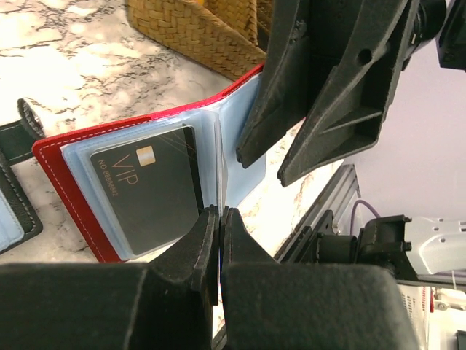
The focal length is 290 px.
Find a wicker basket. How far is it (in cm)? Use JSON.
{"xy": [214, 33], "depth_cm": 23.8}
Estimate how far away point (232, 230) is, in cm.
10.7
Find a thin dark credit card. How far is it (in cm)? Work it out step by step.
Pixel: (148, 175)
Opposite edges: (111, 205), (199, 179)
Size in the image = sqrt((199 - 111)**2 + (205 - 179)**2) = 92 px
Physical size ~ 5.1 cm
Depth = focal length * physical size / size in the image = 290 * 5.1 / 92 = 16.1 cm
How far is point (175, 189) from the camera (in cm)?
16.9
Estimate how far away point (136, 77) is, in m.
0.232
